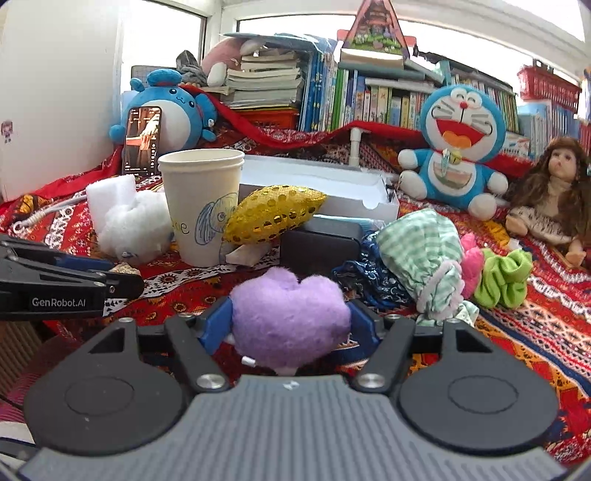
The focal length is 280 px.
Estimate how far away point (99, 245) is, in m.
0.223
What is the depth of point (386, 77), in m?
0.558
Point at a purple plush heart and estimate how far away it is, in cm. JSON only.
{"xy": [288, 323], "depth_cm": 11.7}
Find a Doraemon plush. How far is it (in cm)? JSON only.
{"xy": [462, 124], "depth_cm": 38.3}
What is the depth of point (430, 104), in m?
0.421
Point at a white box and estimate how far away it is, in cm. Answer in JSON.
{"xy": [345, 202], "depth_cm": 32.5}
